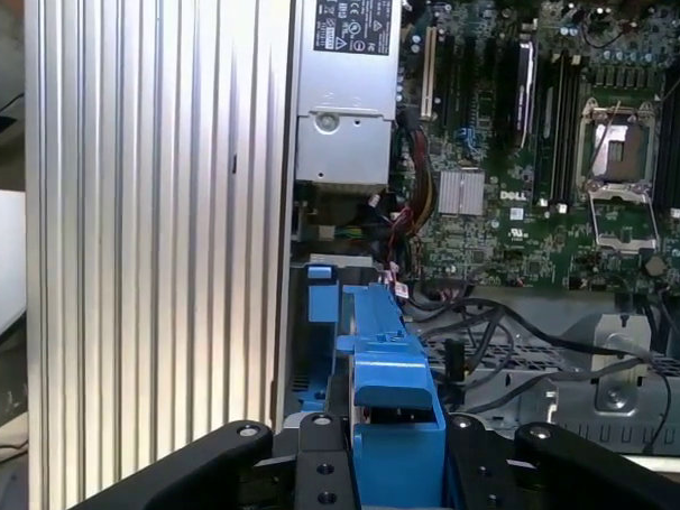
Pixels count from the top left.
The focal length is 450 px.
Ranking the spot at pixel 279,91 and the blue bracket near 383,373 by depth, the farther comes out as the spot at pixel 279,91.
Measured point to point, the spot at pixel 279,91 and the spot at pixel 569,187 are 12 inches apart.
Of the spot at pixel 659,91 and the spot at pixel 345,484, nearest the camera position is the spot at pixel 345,484.
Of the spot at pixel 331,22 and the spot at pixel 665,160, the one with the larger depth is the spot at pixel 665,160.
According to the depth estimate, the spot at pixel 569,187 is 18 inches from the camera.
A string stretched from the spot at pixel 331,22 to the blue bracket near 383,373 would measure 10 inches.
